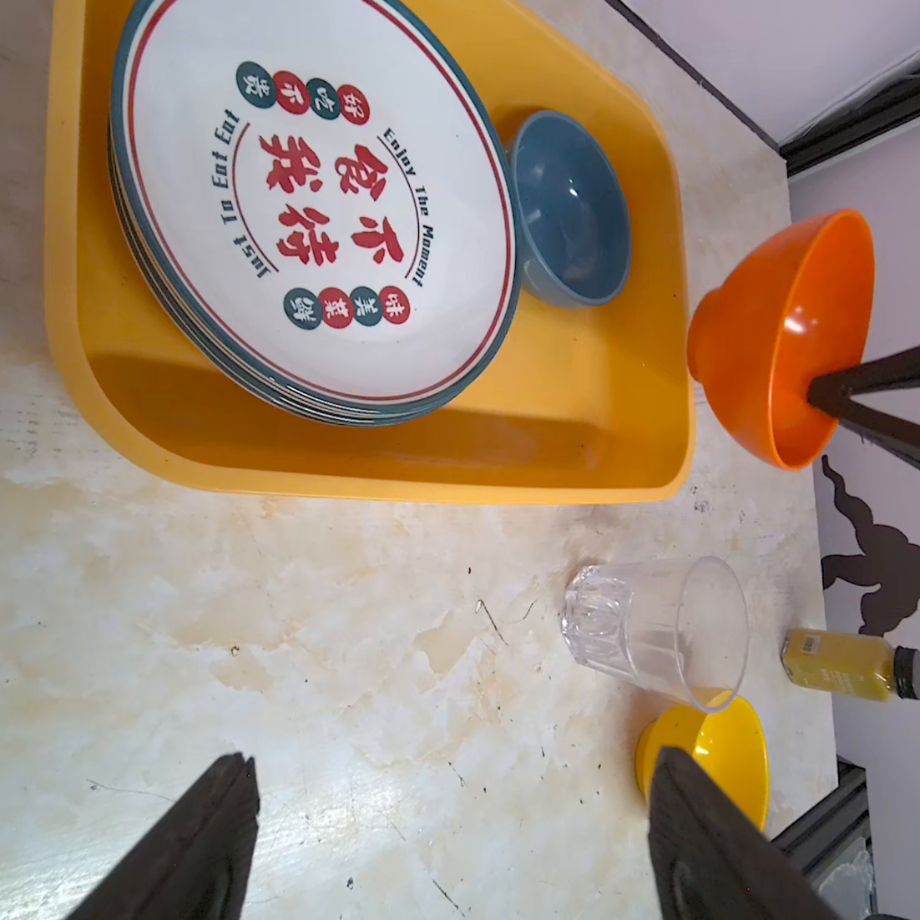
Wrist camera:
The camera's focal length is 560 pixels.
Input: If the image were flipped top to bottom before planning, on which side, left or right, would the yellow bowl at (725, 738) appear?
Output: right
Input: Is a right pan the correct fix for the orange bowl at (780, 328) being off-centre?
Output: yes
